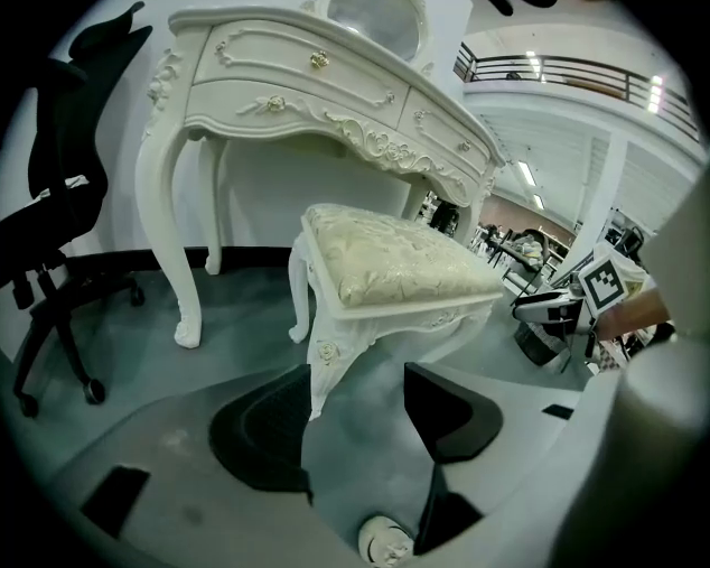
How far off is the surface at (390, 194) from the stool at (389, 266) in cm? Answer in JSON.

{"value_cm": 80.5}

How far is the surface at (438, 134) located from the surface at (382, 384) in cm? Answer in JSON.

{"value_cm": 71.2}

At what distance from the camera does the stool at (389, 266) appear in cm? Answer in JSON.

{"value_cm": 16.2}

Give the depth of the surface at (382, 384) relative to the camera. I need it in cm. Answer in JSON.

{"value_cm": 46.9}

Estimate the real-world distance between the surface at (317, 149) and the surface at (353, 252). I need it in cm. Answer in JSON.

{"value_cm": 62.1}

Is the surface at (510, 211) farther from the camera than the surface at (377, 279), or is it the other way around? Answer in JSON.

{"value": "surface at (510, 211)"}

